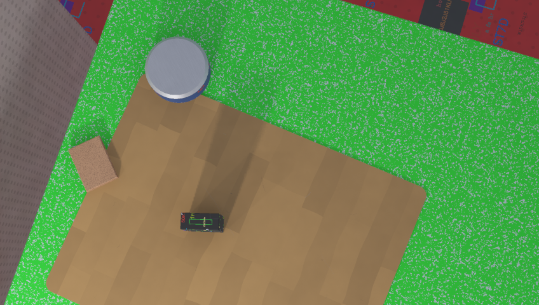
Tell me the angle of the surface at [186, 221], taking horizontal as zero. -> 0 deg.
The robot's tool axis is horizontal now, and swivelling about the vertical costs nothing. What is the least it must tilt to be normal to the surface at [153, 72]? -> 90 deg.
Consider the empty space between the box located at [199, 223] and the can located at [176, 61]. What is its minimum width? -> 153 millimeters.
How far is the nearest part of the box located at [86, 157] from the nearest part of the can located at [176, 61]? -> 95 millimeters.
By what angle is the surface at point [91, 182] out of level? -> 0 deg.
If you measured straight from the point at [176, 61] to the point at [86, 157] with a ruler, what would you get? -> 176 millimeters.
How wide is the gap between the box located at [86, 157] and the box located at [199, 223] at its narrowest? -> 107 millimeters.
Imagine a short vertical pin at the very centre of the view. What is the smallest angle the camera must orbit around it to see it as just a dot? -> 8 deg.
